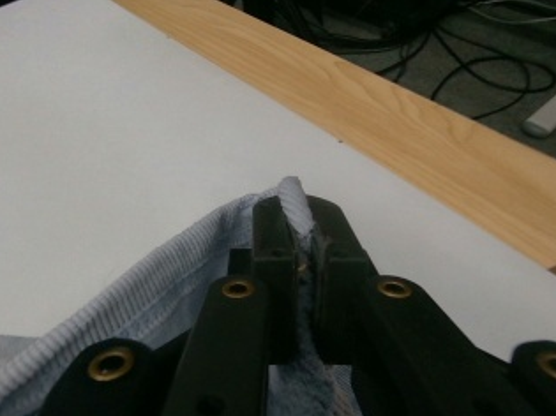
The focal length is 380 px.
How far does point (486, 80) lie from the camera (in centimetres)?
135.3

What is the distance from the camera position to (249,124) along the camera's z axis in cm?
25.9

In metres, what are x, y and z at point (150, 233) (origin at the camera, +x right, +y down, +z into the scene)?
(-0.070, 0.014, 0.205)

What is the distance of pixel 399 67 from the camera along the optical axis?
4.652 ft

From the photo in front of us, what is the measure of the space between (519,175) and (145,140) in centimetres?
24.2

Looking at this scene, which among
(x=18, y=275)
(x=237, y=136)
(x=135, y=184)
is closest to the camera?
(x=18, y=275)

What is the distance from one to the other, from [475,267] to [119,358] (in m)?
0.176

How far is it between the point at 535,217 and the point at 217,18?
337mm

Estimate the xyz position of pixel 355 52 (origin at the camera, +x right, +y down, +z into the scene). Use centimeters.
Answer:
(29.6, -60.0, 149.2)

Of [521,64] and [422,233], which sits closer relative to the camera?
[422,233]

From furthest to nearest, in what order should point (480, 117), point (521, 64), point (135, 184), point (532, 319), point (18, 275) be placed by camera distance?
point (521, 64) > point (480, 117) > point (135, 184) > point (18, 275) > point (532, 319)

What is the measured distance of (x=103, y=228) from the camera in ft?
0.685

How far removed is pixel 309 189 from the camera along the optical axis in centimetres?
22.1

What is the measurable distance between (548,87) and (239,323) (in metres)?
1.599

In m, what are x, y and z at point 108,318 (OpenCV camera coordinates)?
(-0.048, 0.031, 0.104)

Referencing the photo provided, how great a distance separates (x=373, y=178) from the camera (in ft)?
0.737

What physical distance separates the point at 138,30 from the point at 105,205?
8.22 inches

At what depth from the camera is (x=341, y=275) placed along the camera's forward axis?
0.081 metres

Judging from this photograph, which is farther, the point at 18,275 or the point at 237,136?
the point at 237,136

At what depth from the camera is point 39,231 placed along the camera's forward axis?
20.9cm

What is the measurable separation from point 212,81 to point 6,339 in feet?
0.701

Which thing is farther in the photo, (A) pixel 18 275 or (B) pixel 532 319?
(A) pixel 18 275

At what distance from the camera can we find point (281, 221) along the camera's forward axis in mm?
99
